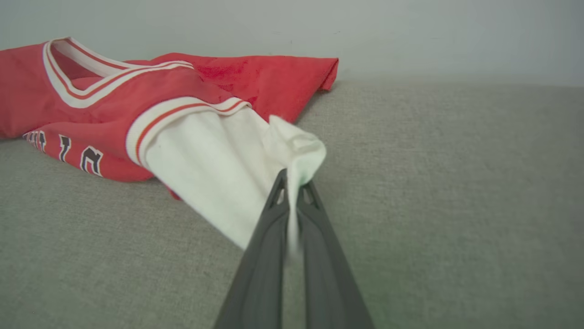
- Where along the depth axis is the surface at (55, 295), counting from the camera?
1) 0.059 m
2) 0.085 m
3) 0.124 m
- 3) 0.124 m
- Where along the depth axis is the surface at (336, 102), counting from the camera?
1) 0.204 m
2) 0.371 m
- 1) 0.204 m
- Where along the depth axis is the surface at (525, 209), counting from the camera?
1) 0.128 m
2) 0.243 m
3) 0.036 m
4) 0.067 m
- 1) 0.128 m
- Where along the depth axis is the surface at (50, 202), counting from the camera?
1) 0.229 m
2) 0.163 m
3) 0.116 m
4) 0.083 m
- 2) 0.163 m
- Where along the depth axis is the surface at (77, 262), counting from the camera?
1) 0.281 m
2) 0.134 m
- 2) 0.134 m
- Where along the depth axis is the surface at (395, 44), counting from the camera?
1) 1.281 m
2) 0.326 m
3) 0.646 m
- 2) 0.326 m
